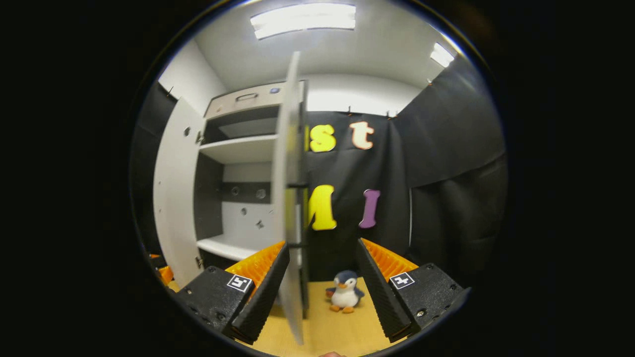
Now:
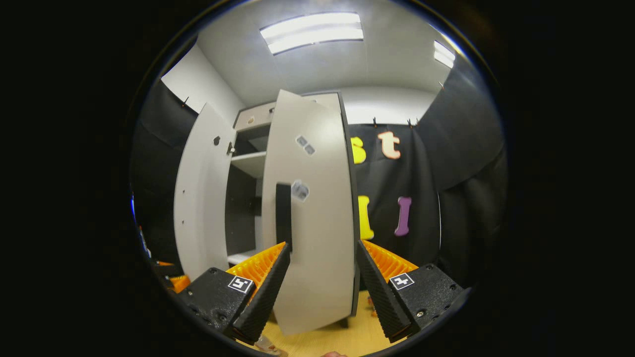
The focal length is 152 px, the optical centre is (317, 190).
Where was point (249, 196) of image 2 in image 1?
[216, 182]
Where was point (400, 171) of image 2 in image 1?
[370, 163]
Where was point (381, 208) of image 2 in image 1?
[345, 199]
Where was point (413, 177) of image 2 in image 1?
[384, 169]
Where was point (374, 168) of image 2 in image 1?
[342, 158]
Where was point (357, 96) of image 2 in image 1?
[338, 84]
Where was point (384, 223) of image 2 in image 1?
[347, 215]
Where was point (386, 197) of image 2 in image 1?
[351, 187]
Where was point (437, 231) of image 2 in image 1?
[406, 226]
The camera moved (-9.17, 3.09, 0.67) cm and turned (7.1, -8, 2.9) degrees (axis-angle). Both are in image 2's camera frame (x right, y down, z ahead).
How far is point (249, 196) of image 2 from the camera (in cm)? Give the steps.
In image 1: (216, 182)
Lens distortion: too large to triangulate
Estimated depth: about 75.7 cm
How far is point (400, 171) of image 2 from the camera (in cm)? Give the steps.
In image 1: (370, 163)
Lens distortion: too large to triangulate
Estimated depth: about 91.3 cm
